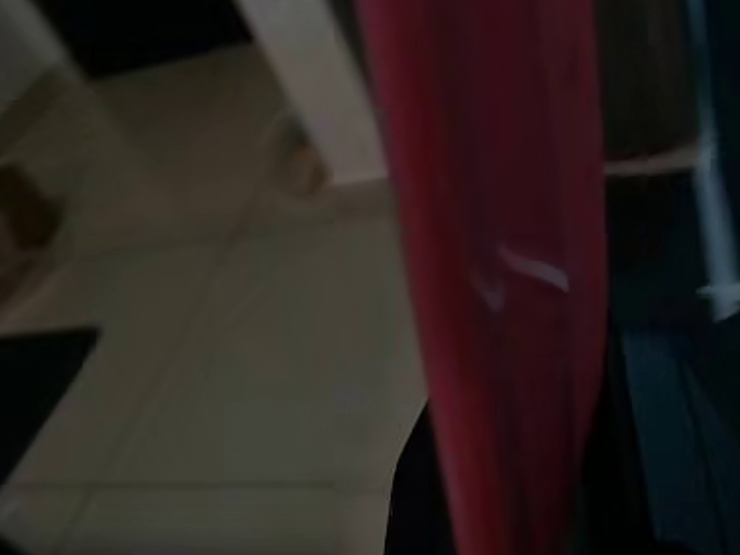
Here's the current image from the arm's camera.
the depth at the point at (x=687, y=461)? Roughly 7.2 centimetres.
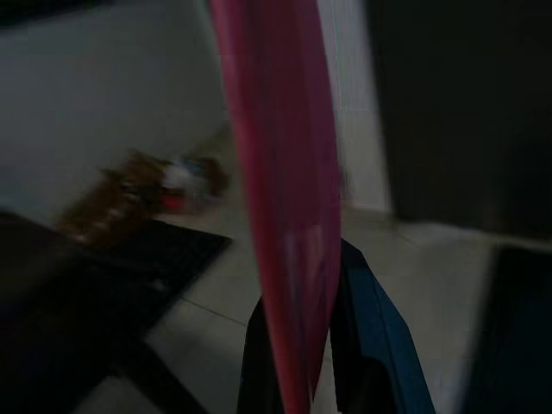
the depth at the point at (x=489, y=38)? Roughly 79.9 centimetres.
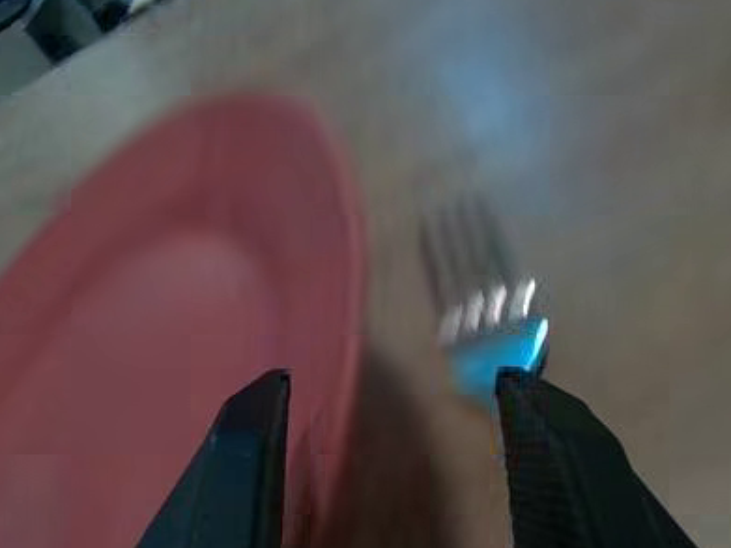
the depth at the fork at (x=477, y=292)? Roughly 17.9 centimetres.
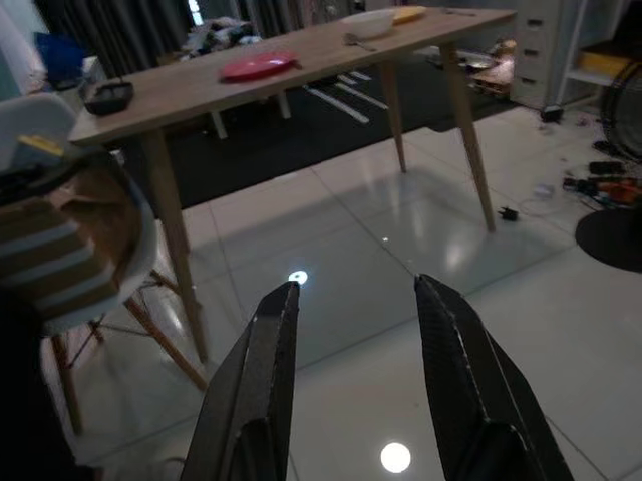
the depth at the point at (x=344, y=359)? Roughly 111.0 centimetres.
